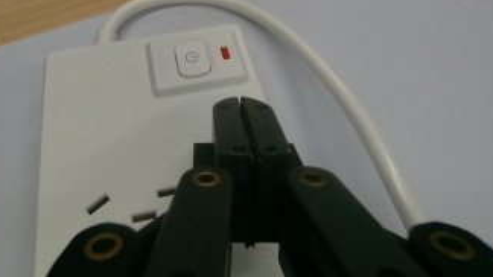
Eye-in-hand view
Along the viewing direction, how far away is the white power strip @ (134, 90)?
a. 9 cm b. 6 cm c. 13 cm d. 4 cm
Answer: c
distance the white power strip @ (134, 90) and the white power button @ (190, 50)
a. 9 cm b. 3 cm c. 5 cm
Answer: b
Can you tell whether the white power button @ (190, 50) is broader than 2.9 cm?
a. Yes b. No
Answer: b
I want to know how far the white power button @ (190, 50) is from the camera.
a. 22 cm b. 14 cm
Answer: b
